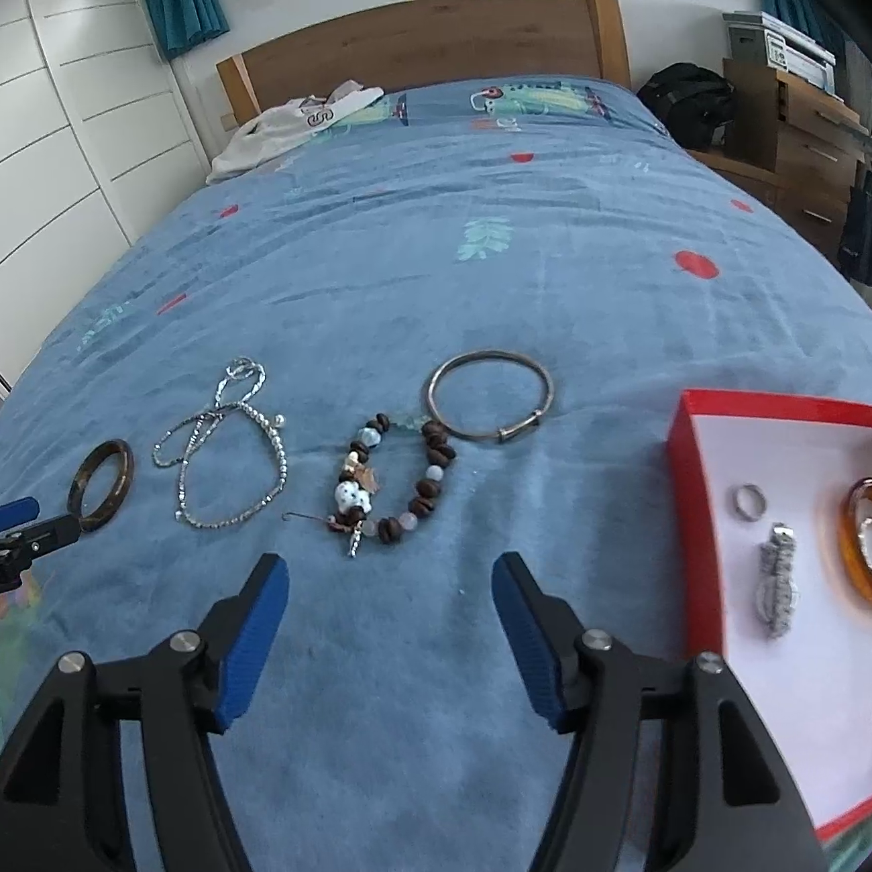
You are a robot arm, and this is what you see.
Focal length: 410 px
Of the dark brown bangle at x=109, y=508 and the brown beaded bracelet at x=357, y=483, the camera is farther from the dark brown bangle.
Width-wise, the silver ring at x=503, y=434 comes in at 7.2 centimeters.
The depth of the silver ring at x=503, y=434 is 20.0 centimeters.
